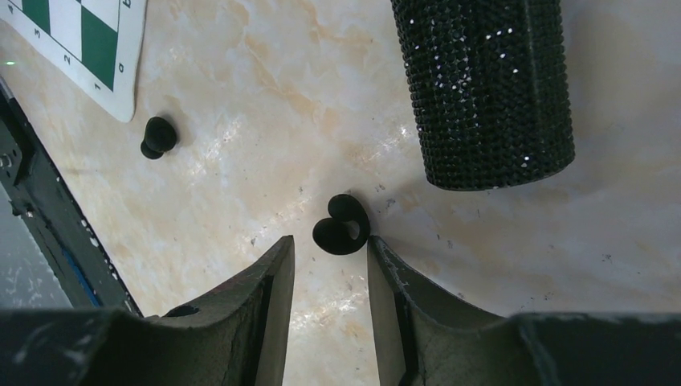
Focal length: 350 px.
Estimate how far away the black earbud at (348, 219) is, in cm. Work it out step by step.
True size ~ 2.5 cm
Edges: (329, 252), (359, 201)
Apparent size = sqrt((359 - 329)**2 + (252 - 201)**2) = 59 px
Depth = focal length * true size / apparent size = 350 * 2.5 / 59 = 14.8 cm
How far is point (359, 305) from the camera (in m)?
0.167
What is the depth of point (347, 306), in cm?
17.2
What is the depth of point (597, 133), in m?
0.101
